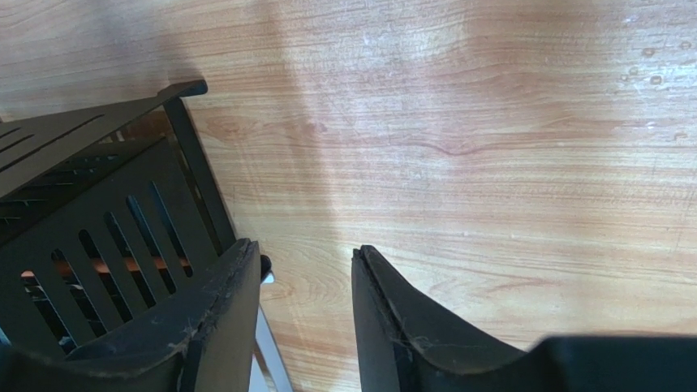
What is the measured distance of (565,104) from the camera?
0.19 meters

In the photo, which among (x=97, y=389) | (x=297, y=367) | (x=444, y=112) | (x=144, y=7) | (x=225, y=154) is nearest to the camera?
(x=97, y=389)

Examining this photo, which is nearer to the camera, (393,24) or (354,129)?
(393,24)

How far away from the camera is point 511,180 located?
211 millimetres

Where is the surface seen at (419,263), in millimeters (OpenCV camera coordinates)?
(32, 31, 249)

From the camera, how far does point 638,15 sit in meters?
0.17

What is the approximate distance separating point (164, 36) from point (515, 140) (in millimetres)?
160

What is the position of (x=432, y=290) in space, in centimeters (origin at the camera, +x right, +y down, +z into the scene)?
(3.9, 4.5, 25.3)

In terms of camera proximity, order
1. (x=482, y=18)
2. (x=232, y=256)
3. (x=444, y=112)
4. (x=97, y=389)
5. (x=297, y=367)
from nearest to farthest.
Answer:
(x=97, y=389)
(x=232, y=256)
(x=482, y=18)
(x=444, y=112)
(x=297, y=367)

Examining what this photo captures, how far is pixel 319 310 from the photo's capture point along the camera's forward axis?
0.951 feet

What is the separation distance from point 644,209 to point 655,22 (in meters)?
0.07

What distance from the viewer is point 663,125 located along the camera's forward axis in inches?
7.18

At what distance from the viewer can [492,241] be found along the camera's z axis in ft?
0.75

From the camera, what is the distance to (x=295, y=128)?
23.5cm

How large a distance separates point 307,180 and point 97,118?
0.324 ft

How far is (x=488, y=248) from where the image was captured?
23.1cm

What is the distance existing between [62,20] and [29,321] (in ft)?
0.53

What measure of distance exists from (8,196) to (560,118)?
18.9cm

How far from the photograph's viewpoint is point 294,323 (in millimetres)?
303

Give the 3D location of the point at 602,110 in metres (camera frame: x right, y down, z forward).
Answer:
(0.087, -0.029, 0.186)

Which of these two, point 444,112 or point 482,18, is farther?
point 444,112

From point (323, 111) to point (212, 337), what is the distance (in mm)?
158

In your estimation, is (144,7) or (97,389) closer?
(97,389)
